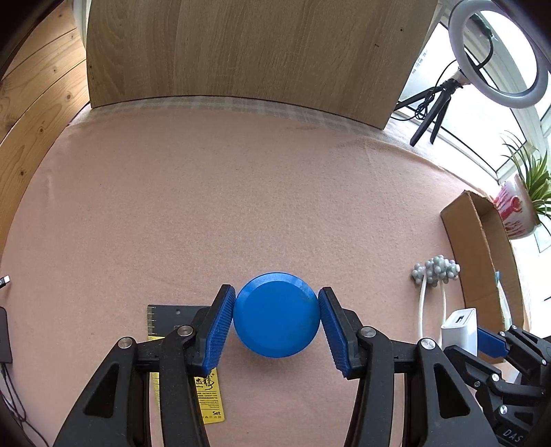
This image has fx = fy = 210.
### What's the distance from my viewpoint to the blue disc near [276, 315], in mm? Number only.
108

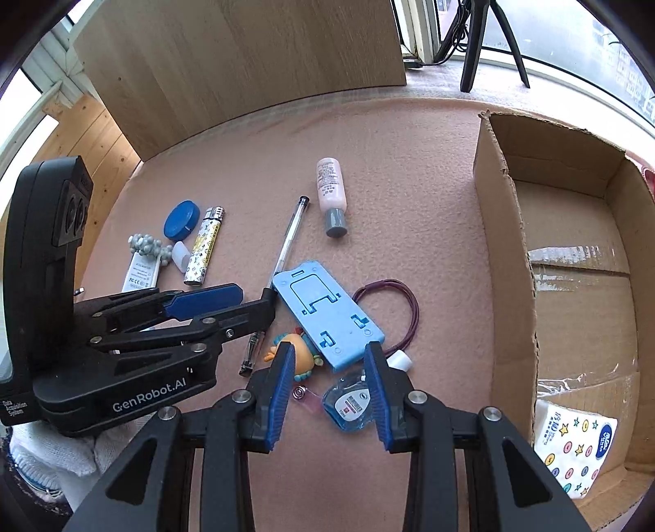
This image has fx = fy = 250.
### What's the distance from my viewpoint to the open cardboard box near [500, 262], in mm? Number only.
124

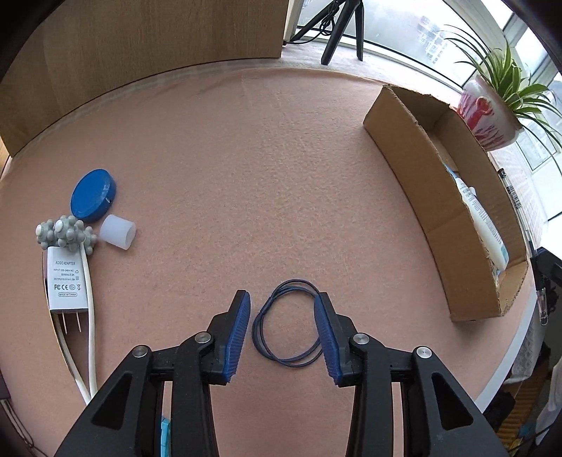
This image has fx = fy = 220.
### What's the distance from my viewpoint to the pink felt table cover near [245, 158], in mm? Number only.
177

